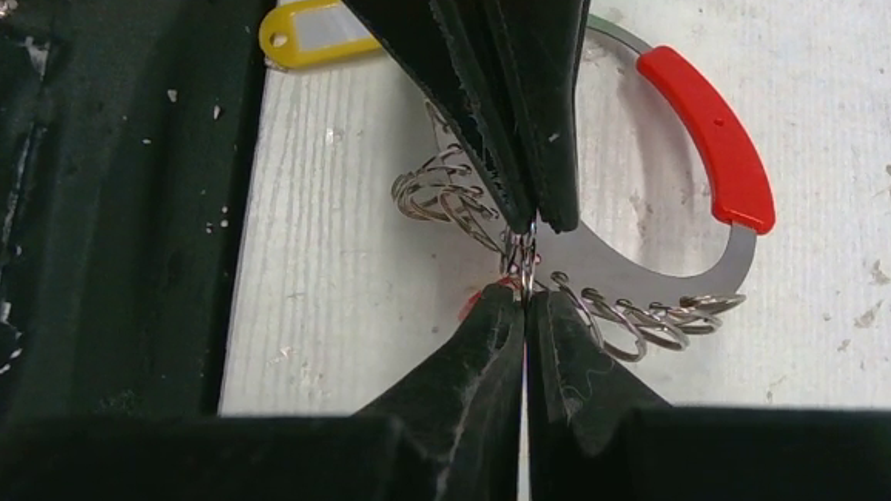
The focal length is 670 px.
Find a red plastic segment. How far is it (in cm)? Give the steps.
Position in the image: (736, 170)
Endpoints: (665, 46), (760, 233)
Size in the image = √((760 - 665)² + (233 - 46)²) = 210 px
Real size ≈ 7.2 cm
Depth = focal length × real size / size in the image = 670 × 7.2 / 210 = 23.0 cm
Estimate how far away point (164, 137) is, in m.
0.210
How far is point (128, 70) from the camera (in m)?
0.212
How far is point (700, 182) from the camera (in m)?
0.233
